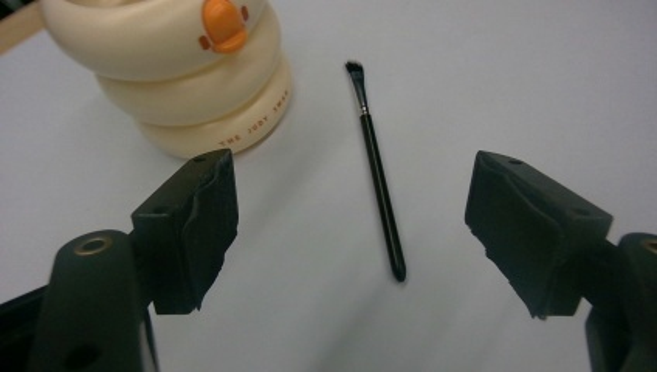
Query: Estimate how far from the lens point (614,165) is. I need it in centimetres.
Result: 18.2 centimetres
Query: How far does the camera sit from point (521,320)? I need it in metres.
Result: 0.151 metres
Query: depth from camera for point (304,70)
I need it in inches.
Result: 9.5 inches
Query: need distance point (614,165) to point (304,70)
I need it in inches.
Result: 7.7 inches
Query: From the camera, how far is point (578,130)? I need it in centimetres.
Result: 19.5 centimetres
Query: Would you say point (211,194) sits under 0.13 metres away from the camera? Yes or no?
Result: yes
